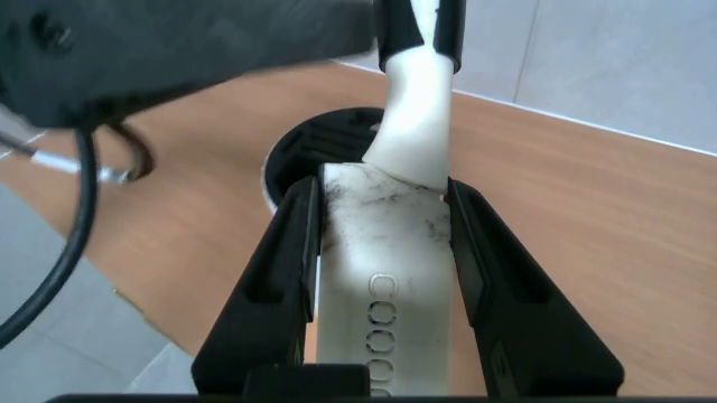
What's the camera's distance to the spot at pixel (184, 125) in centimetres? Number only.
76.2
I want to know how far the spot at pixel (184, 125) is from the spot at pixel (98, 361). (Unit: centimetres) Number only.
75.5
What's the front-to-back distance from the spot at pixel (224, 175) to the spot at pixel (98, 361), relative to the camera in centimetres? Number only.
38.8
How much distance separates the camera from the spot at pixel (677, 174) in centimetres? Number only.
52.5
